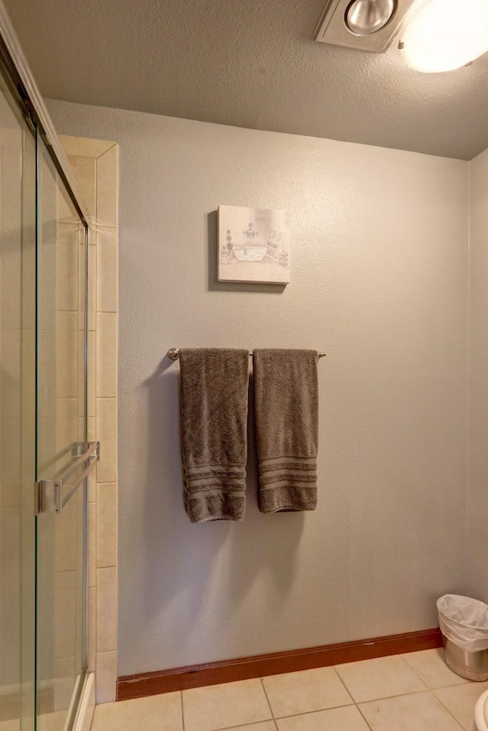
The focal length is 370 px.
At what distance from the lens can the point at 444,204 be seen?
5.50ft

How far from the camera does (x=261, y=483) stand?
1370mm

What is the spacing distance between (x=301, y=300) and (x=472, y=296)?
82 cm

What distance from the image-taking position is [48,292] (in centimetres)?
95

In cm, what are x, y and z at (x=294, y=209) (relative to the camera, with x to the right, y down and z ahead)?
(20, -63, 152)

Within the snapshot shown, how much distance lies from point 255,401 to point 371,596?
1.02 meters

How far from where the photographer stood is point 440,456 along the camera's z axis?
165 centimetres

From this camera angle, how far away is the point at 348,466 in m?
1.55

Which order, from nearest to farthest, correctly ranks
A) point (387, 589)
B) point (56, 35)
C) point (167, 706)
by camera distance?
1. point (56, 35)
2. point (167, 706)
3. point (387, 589)

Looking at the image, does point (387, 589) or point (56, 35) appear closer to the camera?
point (56, 35)

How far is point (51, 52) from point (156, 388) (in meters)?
1.09

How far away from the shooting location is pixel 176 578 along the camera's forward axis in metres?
1.39

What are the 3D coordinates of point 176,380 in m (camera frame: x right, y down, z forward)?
(-0.26, 0.06, 1.41)

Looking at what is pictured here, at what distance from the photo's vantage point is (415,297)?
5.36ft

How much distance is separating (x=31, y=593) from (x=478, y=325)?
186 centimetres

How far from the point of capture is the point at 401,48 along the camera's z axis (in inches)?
43.7

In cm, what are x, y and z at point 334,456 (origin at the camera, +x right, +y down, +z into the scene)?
(38, 39, 154)

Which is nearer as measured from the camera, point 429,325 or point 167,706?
point 167,706

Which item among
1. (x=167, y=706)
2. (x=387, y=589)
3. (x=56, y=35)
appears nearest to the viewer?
(x=56, y=35)

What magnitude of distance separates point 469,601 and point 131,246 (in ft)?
6.74

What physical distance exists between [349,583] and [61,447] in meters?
1.30

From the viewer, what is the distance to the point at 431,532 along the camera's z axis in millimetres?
1636

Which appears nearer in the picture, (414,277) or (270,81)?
(270,81)
